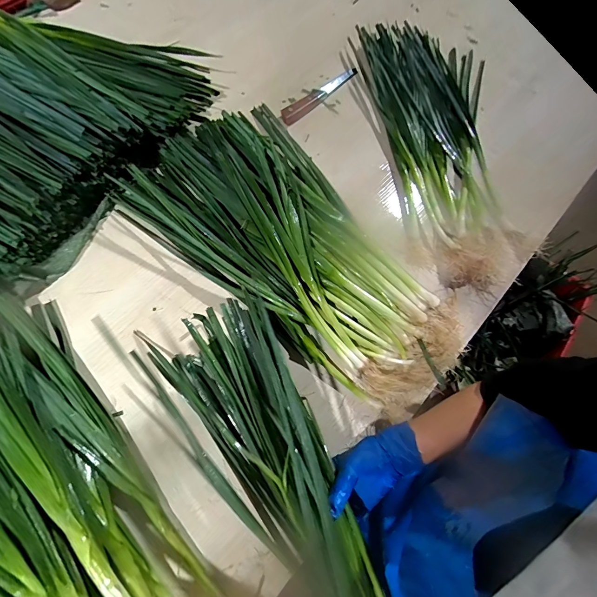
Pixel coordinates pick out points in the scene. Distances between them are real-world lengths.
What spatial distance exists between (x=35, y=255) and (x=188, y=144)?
0.315m

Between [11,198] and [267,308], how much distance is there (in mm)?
411

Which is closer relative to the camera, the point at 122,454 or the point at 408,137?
the point at 122,454

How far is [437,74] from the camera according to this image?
0.764 metres

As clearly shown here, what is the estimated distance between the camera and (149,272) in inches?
22.21

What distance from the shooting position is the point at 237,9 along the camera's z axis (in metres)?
0.802

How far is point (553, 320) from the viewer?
42.63 inches

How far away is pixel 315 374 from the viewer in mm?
532

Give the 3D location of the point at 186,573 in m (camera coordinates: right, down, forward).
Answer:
(-0.146, 0.360, 0.436)

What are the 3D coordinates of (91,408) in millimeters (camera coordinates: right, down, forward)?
(-292, 156, 471)

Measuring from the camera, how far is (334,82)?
2.411ft

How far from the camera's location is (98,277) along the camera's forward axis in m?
0.550

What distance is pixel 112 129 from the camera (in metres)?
0.536

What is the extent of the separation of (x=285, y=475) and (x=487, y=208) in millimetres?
601

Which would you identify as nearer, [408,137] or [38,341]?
[38,341]

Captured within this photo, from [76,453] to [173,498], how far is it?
0.141m

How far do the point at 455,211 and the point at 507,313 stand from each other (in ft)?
2.195

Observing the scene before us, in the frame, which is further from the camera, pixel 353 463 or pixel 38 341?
pixel 38 341

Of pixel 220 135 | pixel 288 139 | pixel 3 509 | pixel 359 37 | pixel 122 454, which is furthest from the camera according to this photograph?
pixel 359 37

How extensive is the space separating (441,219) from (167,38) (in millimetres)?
728

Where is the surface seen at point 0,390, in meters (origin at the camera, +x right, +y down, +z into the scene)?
(-0.394, 0.121, 0.442)

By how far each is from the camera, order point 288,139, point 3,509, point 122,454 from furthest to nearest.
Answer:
point 288,139 → point 122,454 → point 3,509

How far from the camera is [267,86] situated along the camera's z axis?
73.5cm
